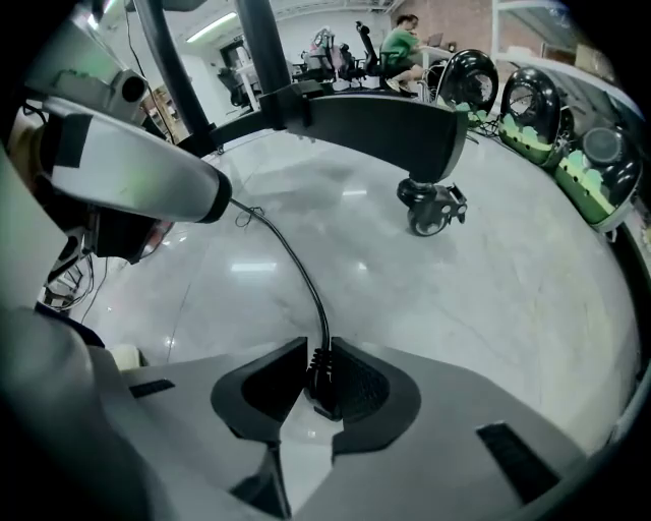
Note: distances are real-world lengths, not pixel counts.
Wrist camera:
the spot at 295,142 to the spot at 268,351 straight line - 20 inches
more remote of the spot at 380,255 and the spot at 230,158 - the spot at 230,158
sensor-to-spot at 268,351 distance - 3 inches
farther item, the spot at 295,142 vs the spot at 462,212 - the spot at 295,142
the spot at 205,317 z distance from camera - 6 inches
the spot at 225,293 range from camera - 7 inches
